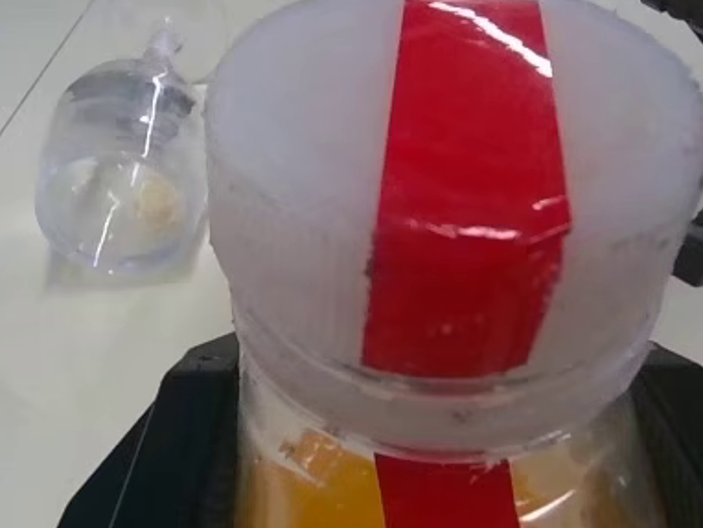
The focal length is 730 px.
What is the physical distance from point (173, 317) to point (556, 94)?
238 millimetres

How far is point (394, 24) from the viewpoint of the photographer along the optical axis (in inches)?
2.54

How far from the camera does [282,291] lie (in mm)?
56

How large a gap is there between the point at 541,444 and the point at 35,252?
0.295 m

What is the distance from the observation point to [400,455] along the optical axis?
0.197 feet

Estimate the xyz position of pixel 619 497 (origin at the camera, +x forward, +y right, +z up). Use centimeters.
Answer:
(6.5, 2.4, -2.1)

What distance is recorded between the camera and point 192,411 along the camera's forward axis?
0.229ft

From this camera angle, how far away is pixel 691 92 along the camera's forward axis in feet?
0.202

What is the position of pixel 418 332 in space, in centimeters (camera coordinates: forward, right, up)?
(5.3, 0.5, -0.5)

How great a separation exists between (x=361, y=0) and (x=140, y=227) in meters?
0.254

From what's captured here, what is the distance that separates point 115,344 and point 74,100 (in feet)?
0.364

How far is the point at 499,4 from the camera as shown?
6.7cm

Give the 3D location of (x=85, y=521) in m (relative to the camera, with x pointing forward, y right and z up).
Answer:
(0.061, -0.022, -0.022)

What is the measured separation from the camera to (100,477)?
6.5cm

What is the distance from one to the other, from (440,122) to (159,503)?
3.9 centimetres

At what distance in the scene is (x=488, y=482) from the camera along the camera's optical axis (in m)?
0.061

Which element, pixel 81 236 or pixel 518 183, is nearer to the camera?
pixel 518 183

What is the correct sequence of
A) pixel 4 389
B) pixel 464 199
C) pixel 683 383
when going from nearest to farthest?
1. pixel 464 199
2. pixel 683 383
3. pixel 4 389

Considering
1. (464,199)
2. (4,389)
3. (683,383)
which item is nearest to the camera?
(464,199)

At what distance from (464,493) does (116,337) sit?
23.4cm

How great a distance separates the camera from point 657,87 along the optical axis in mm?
61

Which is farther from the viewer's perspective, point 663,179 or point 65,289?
point 65,289

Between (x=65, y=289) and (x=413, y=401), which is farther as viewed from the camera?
(x=65, y=289)
